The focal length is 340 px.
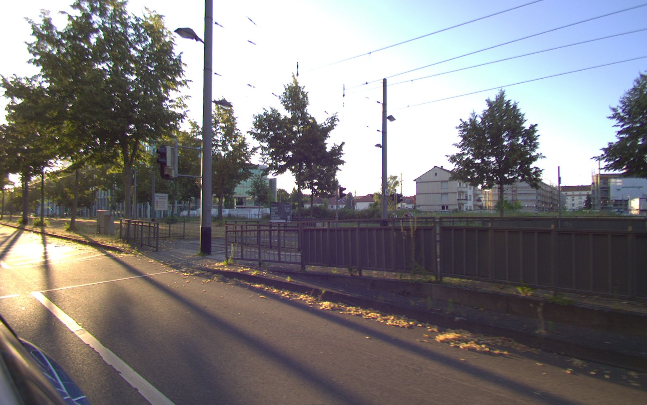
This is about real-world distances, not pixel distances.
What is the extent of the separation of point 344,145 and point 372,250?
1750 centimetres

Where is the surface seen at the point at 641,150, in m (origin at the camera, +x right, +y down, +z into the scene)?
(19.47, -2.99, 20.28)

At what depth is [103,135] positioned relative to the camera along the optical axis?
15.5m

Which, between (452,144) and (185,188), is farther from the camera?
(185,188)

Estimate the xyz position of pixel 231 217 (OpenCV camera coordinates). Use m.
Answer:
(-17.73, 3.10, 68.48)

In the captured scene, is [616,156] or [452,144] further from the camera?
[452,144]

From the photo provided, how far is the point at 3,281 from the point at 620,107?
1179 inches

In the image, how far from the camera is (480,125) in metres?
26.0

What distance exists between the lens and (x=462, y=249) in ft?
15.6

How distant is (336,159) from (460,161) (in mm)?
10526

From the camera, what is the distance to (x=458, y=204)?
77.2 metres

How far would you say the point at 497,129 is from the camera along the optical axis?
24554mm

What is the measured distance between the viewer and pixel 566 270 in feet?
13.0

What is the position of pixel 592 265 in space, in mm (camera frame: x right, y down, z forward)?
(3107, 708, 3812)

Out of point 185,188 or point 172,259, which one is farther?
point 185,188

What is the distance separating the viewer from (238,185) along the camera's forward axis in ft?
94.5

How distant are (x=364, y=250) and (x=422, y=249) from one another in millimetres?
1058

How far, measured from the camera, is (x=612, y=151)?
20.2 m

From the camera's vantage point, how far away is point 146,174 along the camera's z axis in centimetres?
4408

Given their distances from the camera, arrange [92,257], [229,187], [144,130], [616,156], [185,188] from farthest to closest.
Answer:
[185,188] > [229,187] > [616,156] > [144,130] > [92,257]

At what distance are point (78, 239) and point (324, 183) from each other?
78.1 ft

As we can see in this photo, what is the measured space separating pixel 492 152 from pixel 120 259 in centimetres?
2444

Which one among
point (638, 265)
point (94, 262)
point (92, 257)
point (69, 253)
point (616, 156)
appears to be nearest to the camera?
point (638, 265)
